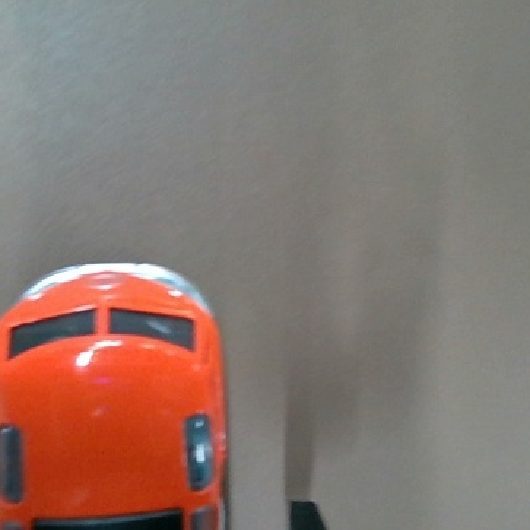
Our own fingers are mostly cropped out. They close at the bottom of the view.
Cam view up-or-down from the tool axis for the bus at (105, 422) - Up.
